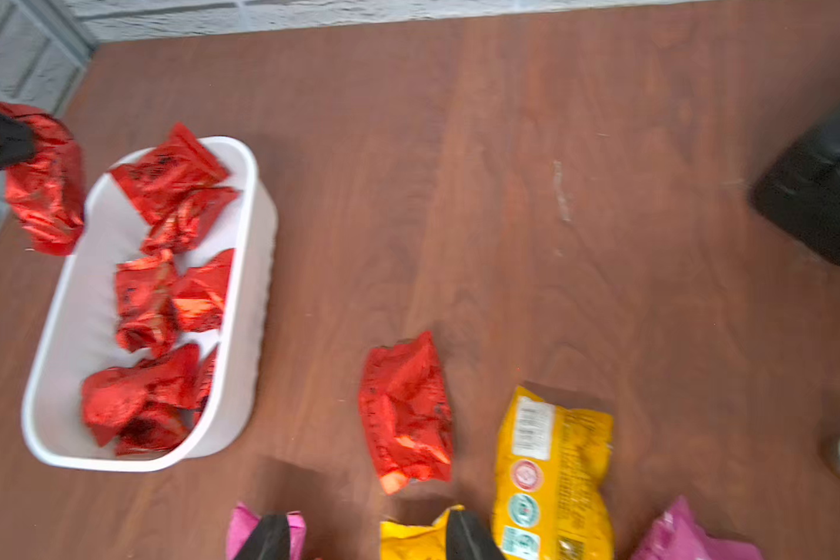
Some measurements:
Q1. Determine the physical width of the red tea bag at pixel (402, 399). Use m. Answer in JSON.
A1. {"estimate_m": 0.057}

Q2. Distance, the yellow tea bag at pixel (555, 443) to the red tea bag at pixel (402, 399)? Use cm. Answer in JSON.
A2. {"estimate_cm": 9.2}

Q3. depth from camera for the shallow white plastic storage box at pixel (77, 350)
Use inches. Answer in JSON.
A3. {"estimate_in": 12.5}

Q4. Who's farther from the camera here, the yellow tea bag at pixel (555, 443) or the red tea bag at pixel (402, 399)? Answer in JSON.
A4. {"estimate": "red tea bag"}

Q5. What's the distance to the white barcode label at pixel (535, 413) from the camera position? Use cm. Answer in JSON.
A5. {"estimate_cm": 23.4}

